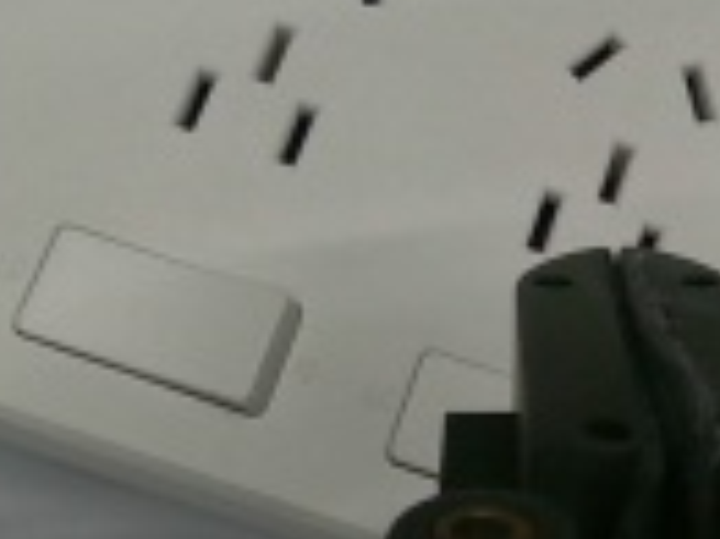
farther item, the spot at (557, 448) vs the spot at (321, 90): the spot at (321, 90)
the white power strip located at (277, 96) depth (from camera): 14.8 cm
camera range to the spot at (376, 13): 15.2 cm
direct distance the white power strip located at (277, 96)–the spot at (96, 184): 2.4 cm
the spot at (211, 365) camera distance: 13.6 cm
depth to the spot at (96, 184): 14.5 cm
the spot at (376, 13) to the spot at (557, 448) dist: 8.5 cm
